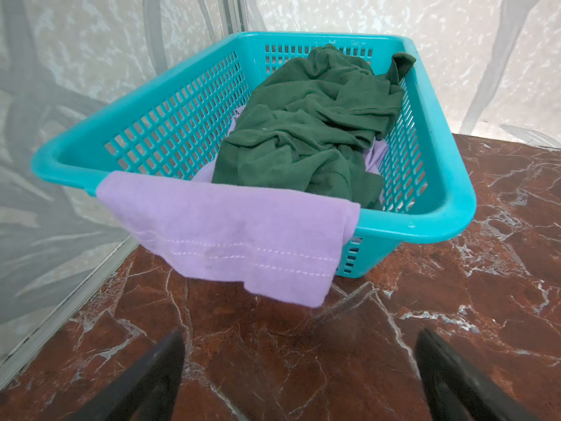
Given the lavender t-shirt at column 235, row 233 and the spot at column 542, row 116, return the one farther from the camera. spot at column 542, row 116
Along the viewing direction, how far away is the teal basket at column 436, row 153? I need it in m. 0.135
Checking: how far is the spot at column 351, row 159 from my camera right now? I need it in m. 0.217
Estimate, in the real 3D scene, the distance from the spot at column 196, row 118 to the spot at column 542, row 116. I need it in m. 0.484
